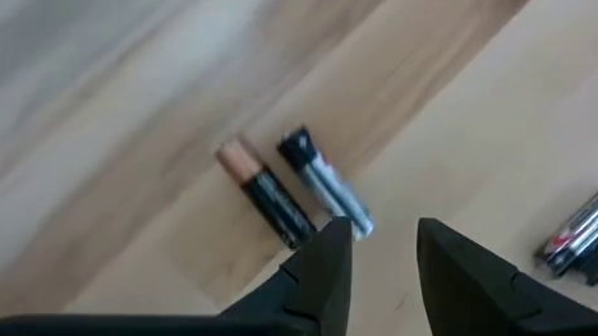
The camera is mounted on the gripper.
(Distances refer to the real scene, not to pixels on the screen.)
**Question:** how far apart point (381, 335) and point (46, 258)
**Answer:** 13.7 centimeters

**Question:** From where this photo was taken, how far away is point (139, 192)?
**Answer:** 16.7 centimeters

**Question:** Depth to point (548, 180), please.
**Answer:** 17.2 centimeters

